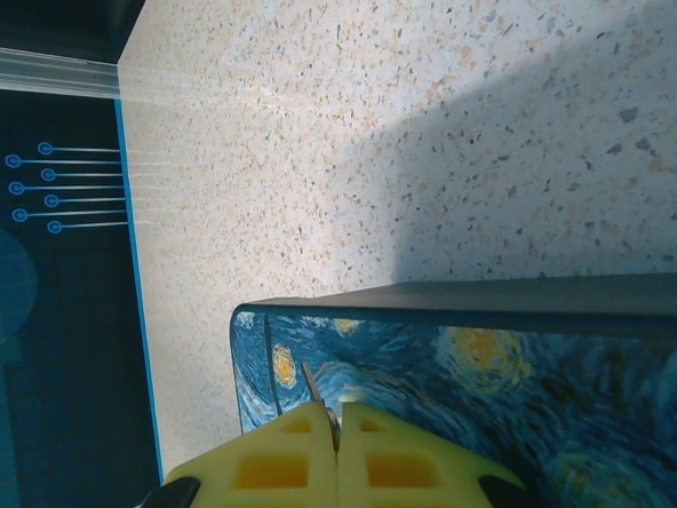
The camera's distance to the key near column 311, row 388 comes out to 11.3 centimeters.
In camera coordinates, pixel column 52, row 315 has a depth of 60.9 centimeters.
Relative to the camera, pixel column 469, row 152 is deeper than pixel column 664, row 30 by 4.9 centimeters.
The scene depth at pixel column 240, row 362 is 14.6 centimeters.
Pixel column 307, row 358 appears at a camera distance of 11.4 centimeters.
